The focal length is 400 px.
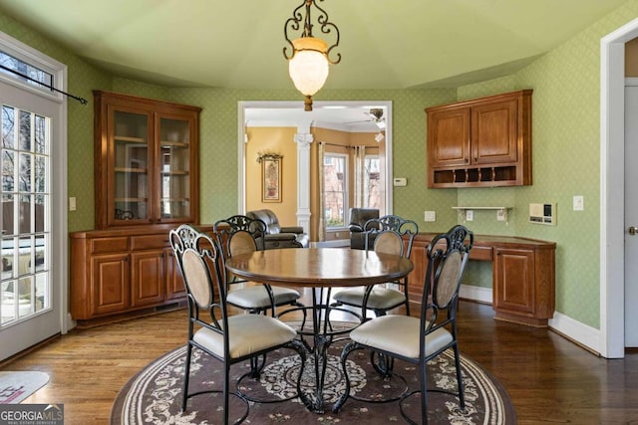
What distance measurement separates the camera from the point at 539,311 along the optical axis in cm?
374

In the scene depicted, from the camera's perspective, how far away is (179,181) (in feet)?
15.7

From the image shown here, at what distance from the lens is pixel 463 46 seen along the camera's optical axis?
3996 millimetres

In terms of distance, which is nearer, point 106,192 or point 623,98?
point 623,98

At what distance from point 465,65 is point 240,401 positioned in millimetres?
3848

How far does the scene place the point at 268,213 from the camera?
7387mm

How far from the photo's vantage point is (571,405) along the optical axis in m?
2.33

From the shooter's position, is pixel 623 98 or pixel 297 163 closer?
pixel 623 98

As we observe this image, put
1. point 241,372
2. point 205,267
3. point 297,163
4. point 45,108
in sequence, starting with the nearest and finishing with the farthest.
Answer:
point 205,267
point 241,372
point 45,108
point 297,163

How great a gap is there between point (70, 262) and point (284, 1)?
3.09 m

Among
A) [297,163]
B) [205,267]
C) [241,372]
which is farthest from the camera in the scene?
[297,163]

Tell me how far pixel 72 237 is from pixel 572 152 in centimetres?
458

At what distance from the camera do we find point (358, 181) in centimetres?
985

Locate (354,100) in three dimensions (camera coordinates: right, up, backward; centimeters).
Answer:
(44, 139, -500)

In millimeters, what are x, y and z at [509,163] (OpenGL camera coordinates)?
(2014, 515, -4270)

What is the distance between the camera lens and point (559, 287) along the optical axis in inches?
147

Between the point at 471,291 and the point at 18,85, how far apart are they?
15.9ft

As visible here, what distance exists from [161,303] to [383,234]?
2.44 m

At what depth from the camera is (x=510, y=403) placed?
2344 mm

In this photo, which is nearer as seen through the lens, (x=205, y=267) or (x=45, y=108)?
(x=205, y=267)

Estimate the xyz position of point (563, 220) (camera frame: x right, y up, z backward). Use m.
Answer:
(2.23, -0.07, -3.69)

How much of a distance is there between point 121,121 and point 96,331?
2157 mm

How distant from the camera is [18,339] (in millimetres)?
3105
